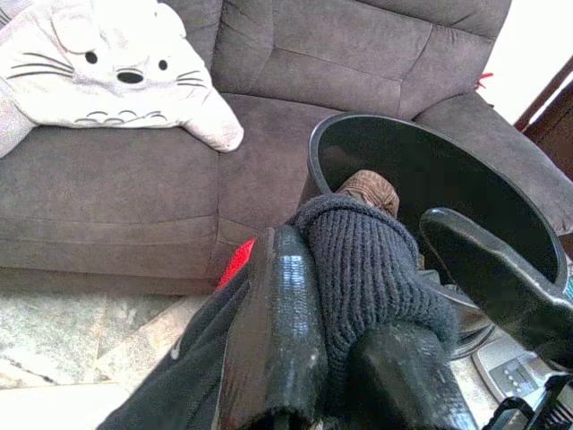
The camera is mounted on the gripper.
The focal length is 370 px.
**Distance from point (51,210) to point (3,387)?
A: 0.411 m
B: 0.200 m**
A

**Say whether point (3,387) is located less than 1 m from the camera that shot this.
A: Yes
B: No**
A

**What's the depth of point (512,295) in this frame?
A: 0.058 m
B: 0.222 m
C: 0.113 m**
C

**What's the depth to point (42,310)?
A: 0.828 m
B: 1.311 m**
A

